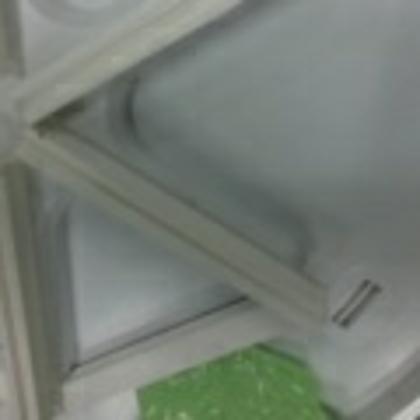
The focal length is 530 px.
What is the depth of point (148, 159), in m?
0.133
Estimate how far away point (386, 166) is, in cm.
13.0
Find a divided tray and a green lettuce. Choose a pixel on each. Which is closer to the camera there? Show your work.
Divided tray: pixel (183, 232), depth ≈ 12.4 cm
Green lettuce: pixel (229, 386), depth ≈ 15.8 cm
Depths: 12.4 < 15.8
Closer: divided tray
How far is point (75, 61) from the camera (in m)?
0.110
